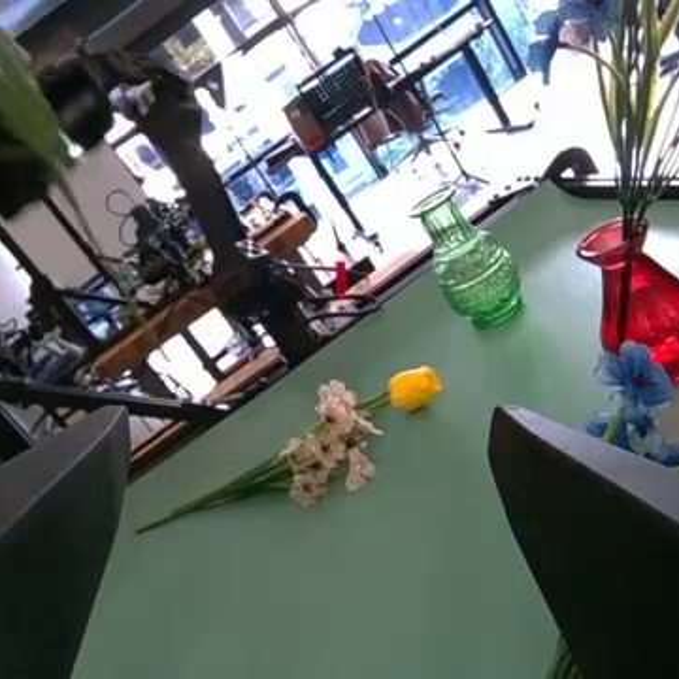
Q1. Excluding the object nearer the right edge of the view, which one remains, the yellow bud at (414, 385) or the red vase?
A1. the yellow bud

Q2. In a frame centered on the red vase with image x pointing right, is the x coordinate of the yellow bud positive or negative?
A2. negative

